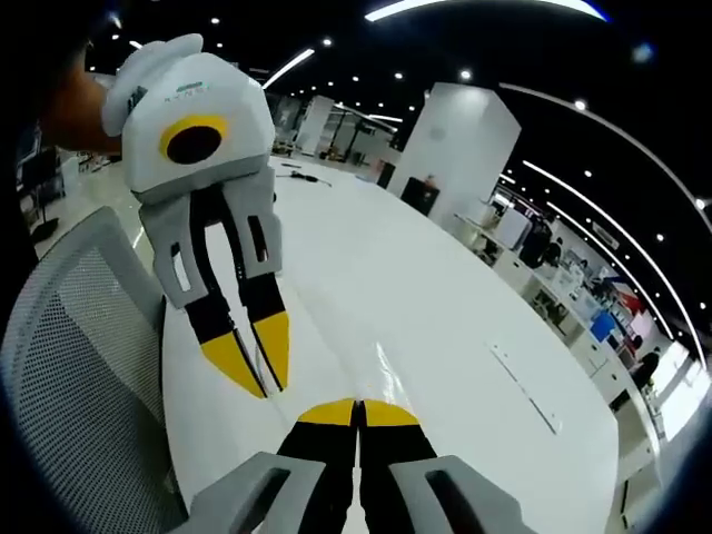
Can you see the table? True or false? -> True.
Pixel (382, 116) — depth? -> Approx. 463.1 centimeters.
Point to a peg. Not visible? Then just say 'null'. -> null
What's the camera's distance to the thin strip near (523, 385)? Not visible? Then just say 'null'. -> Approx. 39.3 centimeters.
What's the camera depth reading for pixel (372, 304)? -> Approx. 43.3 centimeters.
